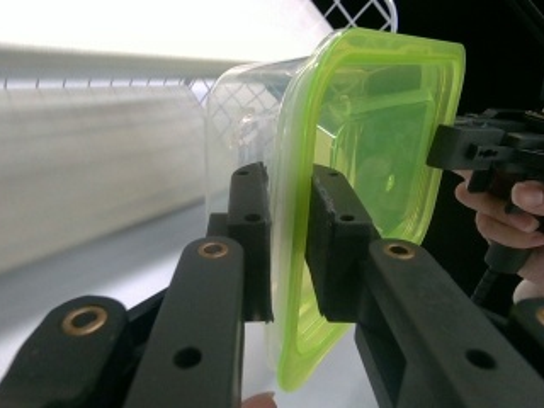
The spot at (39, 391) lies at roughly 1.8 in from the camera.
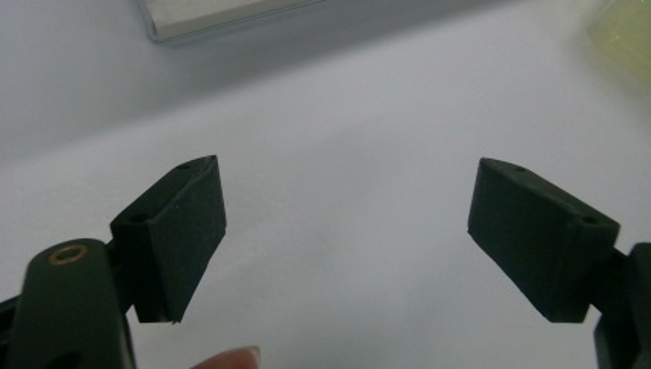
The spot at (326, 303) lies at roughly 6.7 in from the camera.
